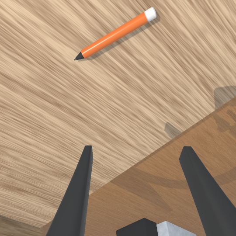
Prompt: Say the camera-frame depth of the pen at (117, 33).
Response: About 17.6 centimeters.

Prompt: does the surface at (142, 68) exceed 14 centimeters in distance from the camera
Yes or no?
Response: Yes

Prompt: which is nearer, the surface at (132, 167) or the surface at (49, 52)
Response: the surface at (49, 52)

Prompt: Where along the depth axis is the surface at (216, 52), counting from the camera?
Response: Depth: 20.0 centimeters.

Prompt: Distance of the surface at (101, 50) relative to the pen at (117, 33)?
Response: Somewhere around 2.8 centimeters.

